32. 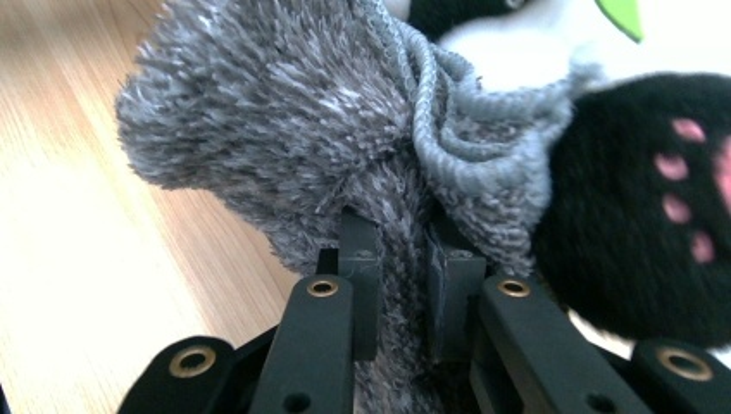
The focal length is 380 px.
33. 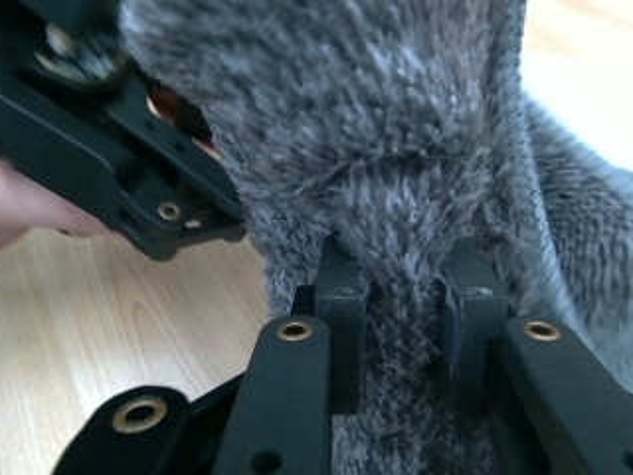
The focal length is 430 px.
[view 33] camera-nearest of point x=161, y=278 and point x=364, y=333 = Point x=364, y=333
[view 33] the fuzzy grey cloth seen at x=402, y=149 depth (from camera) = 7.7 centimetres
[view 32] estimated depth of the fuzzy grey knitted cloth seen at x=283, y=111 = 8.7 centimetres
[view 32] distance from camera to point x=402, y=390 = 9.7 centimetres
